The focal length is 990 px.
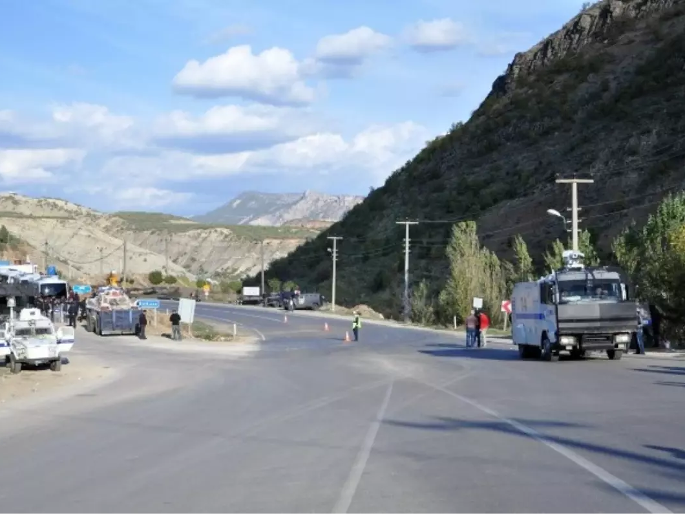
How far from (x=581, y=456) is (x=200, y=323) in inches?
2245

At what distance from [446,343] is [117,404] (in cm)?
2893

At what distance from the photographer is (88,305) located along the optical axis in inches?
2214

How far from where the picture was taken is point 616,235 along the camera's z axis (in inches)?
2648

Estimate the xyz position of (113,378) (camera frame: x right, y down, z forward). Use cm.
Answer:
(-669, 355, 2893)

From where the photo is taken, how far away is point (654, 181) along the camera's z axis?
7244 cm

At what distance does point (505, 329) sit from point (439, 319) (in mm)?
9831

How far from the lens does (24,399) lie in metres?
22.7

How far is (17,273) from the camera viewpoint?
4278 centimetres

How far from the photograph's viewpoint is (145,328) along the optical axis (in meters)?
57.2

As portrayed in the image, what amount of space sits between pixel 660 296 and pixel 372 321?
39208mm

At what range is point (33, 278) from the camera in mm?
45342

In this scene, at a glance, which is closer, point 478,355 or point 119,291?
point 478,355

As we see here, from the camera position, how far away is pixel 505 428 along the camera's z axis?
1521 centimetres

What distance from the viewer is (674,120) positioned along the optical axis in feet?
259

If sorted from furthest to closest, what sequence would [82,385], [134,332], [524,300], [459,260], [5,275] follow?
[459,260]
[134,332]
[5,275]
[524,300]
[82,385]

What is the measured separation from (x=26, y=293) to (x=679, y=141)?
174 ft

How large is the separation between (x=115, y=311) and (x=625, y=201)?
3948cm

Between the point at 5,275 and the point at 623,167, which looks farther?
the point at 623,167

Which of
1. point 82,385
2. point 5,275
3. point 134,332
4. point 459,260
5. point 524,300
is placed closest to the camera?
point 82,385

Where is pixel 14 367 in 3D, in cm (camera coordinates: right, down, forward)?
(-961, 324, 2900)

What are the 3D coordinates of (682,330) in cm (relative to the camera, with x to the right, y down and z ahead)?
(1389, 301, 4082)

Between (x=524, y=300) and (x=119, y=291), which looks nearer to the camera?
(x=524, y=300)
